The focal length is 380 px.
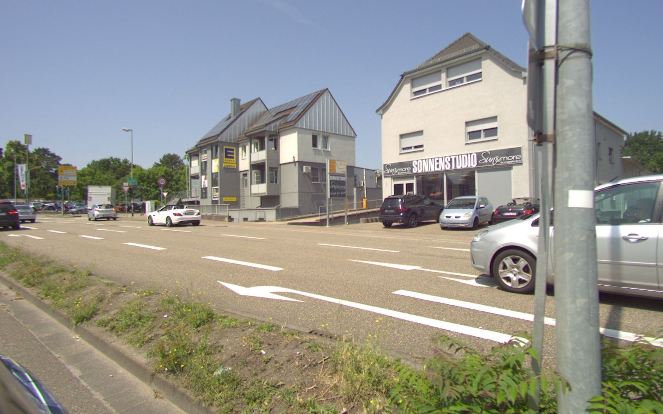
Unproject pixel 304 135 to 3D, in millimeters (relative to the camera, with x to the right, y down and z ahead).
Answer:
(-2447, -6444, 34749)

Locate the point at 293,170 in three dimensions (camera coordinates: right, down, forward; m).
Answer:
(-3.48, -3.22, 34.57)

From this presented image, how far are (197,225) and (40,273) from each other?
16429mm

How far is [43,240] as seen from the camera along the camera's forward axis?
15.8m

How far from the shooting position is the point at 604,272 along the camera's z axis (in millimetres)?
4598

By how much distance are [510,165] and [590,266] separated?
56.1 ft

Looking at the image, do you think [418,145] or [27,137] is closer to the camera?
[418,145]

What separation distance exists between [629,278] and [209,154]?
137 feet

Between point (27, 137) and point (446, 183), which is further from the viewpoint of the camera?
point (27, 137)

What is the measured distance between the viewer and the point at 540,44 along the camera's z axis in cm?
146

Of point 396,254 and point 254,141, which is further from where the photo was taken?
point 254,141

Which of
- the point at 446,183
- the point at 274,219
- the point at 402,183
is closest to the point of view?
the point at 446,183

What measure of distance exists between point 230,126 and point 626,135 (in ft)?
132

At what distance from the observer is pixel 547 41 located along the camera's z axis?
1.41 metres

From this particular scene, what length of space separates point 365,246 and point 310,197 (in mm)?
24259

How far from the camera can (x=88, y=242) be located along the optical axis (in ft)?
47.6

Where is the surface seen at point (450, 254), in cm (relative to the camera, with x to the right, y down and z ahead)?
(297, 115, 944)

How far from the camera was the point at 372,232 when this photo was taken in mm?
17979

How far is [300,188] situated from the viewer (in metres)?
34.4

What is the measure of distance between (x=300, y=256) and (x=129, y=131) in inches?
1710

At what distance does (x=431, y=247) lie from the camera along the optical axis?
1091 centimetres

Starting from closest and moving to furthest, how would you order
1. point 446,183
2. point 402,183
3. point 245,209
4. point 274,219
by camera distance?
point 446,183
point 402,183
point 274,219
point 245,209

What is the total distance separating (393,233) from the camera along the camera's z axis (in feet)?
56.4
